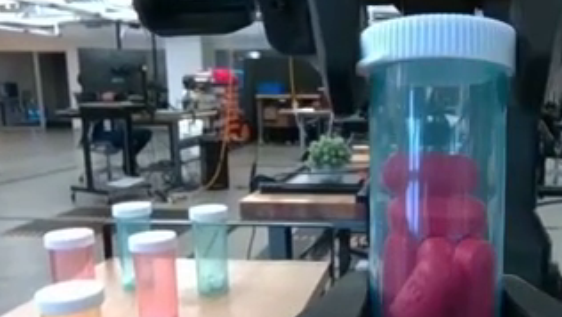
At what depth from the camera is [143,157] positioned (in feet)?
18.321

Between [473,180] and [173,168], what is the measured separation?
5325mm

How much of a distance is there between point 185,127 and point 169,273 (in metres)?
4.999

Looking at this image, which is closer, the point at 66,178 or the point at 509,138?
the point at 509,138

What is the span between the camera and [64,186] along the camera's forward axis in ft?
18.023

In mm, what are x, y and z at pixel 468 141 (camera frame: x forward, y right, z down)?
(92, 31, -3)

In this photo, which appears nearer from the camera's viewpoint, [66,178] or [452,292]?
[452,292]

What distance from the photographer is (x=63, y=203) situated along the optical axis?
5.067 metres

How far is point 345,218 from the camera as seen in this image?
1481 mm

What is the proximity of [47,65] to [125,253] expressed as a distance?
209.92 inches

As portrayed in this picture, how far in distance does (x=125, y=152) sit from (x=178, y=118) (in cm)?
59.6

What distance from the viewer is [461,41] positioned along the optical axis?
0.091m

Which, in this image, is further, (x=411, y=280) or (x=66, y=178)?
(x=66, y=178)

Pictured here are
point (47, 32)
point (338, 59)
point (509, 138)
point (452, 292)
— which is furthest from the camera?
point (47, 32)

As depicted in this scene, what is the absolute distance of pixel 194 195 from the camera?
5228mm

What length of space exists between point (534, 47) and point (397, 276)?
0.061m

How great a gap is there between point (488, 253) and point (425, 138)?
0.85 inches

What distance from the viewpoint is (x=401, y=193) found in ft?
0.310

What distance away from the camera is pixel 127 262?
43.9 cm

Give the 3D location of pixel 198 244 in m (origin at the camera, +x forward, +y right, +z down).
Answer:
(0.417, -0.056, 0.061)

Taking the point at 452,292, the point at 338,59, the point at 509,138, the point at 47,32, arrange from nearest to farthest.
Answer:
the point at 452,292
the point at 338,59
the point at 509,138
the point at 47,32

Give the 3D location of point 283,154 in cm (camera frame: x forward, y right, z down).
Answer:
(517.9, 4.5, -3.4)

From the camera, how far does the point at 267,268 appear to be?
469 mm
